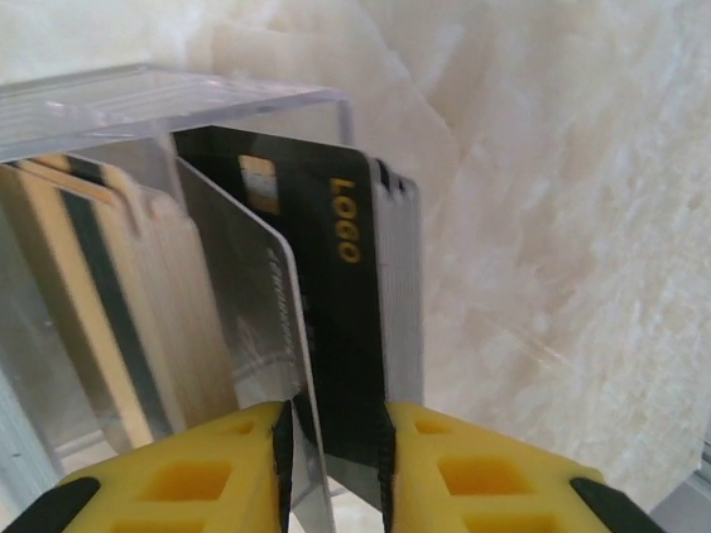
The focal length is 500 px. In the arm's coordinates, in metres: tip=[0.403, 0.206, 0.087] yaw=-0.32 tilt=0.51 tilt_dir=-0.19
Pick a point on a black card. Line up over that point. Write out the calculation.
Black card: pixel (340, 296)
Where the gripper would land: (328, 415)
Error right in the picture ~ 0.002 m
Error up in the picture ~ 0.026 m
Picture right, in the arm's axes = (cos(yaw), sin(yaw)) = (cos(-0.32), sin(-0.32)) = (0.949, -0.315)
Picture up, in the arm's axes = (-sin(yaw), cos(yaw)) = (0.315, 0.949)
Move = error right * picture right + error up * picture up = 0.002 * (0.949, -0.315) + 0.026 * (0.315, 0.949) = (0.010, 0.024) m
Target = tip + move = (0.403, 0.206) + (0.010, 0.024) = (0.413, 0.230) m
Length of the move = sqrt(0.010**2 + 0.024**2) = 0.026 m
Lined up before moving (within 0.02 m)? 0.026 >= 0.02, so no
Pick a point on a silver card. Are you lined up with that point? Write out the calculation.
Silver card: pixel (251, 308)
Where the gripper would land: (328, 415)
Error right in the picture ~ -0.010 m
Error up in the picture ~ 0.020 m
Picture right, in the arm's axes = (cos(yaw), sin(yaw)) = (cos(-0.32), sin(-0.32)) = (0.949, -0.315)
Picture up, in the arm's axes = (-sin(yaw), cos(yaw)) = (0.315, 0.949)
Move = error right * picture right + error up * picture up = -0.010 * (0.949, -0.315) + 0.020 * (0.315, 0.949) = (-0.003, 0.022) m
Target = tip + move = (0.403, 0.206) + (-0.003, 0.022) = (0.400, 0.228) m
Length of the move = sqrt((-0.003)**2 + 0.022**2) = 0.022 m
Lined up (within 0.02 m)? 0.022 >= 0.02, so no
